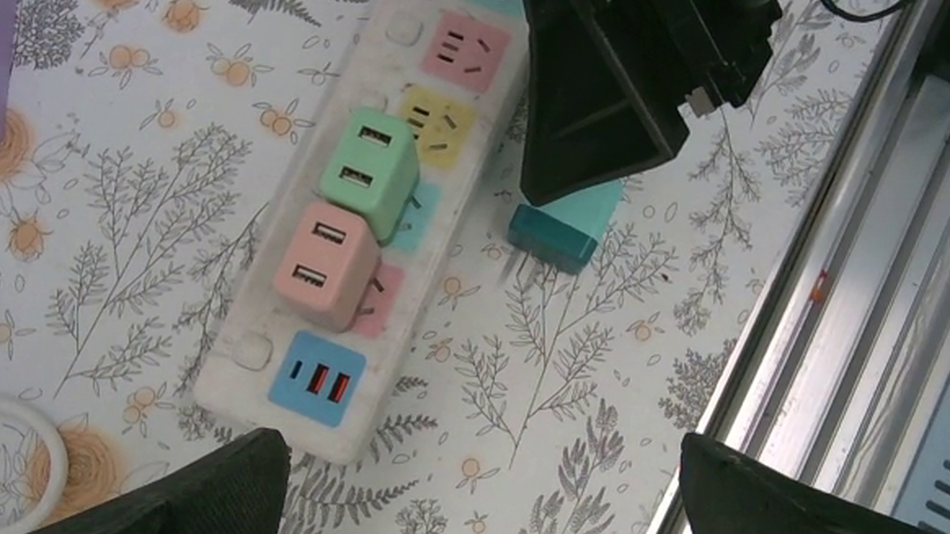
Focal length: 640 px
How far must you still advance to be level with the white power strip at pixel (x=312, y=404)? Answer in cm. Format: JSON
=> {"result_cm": 8.3}
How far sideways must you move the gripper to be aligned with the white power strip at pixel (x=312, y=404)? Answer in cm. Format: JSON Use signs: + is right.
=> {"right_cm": -7.3}
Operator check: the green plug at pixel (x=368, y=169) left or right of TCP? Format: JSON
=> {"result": "left"}
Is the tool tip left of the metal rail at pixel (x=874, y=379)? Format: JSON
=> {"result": true}
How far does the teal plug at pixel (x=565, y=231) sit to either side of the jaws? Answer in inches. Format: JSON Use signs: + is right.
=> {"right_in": 1.5}
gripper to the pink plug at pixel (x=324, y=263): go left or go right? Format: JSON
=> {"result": "left"}
